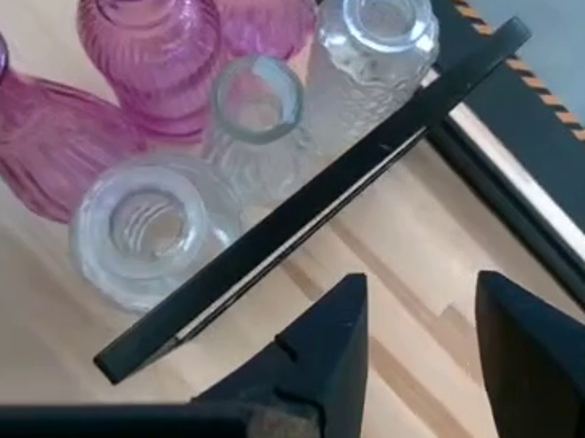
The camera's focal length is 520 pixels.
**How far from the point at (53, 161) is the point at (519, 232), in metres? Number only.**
0.296

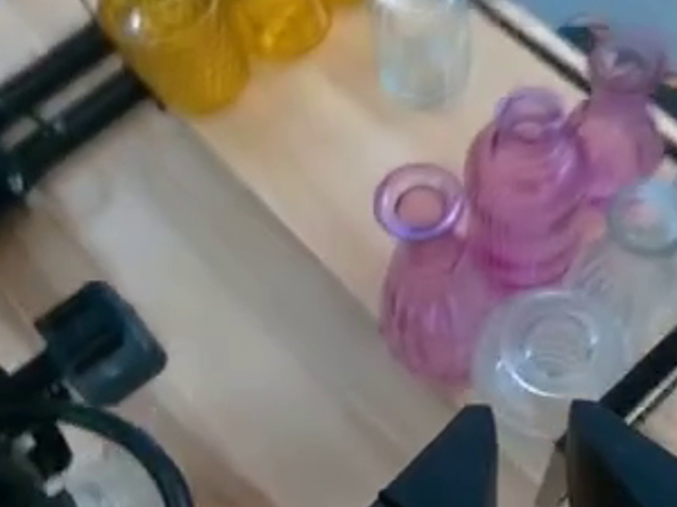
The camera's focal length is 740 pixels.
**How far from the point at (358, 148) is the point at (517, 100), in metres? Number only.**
0.171

